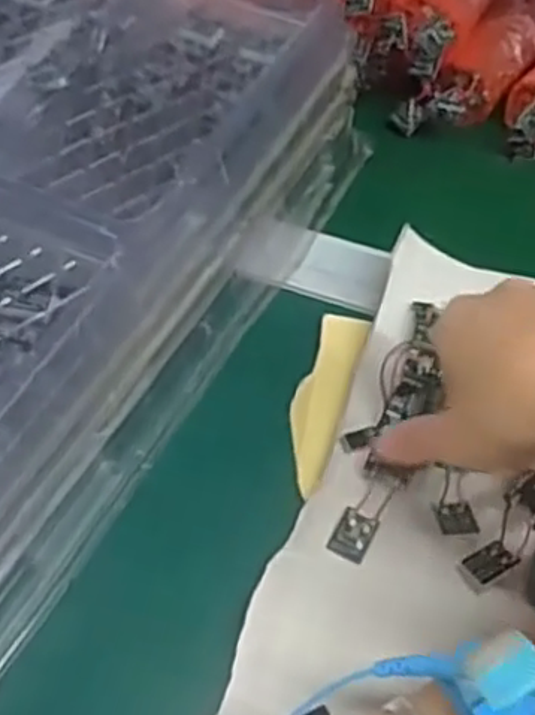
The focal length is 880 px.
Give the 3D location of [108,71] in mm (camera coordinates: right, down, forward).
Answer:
(-77, -140, 442)

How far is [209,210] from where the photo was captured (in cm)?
38.1

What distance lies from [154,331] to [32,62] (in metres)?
0.175

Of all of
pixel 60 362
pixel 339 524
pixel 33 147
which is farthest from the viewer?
pixel 33 147

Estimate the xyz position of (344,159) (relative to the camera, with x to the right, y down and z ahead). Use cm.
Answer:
(4.3, -11.0, 48.4)

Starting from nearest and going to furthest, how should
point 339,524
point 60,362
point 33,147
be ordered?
1. point 60,362
2. point 339,524
3. point 33,147

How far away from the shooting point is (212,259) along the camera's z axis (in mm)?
392

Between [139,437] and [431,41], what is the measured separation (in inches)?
10.51

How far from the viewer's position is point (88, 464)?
0.356 metres

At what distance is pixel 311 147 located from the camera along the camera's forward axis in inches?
17.45

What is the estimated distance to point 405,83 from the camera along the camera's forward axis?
20.53 inches

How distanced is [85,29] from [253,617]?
31.1 cm

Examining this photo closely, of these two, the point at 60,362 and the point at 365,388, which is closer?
the point at 60,362

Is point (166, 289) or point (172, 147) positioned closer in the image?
point (166, 289)

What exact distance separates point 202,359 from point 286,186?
0.314ft

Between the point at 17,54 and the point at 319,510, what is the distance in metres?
0.275

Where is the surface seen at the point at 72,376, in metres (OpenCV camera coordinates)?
(-0.071, 0.007, 0.335)

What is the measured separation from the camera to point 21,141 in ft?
1.342

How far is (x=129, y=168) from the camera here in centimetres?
40.2

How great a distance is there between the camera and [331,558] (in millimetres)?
356

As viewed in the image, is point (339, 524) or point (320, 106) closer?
point (339, 524)

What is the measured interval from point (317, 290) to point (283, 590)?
165 millimetres

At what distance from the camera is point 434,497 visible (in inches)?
14.45
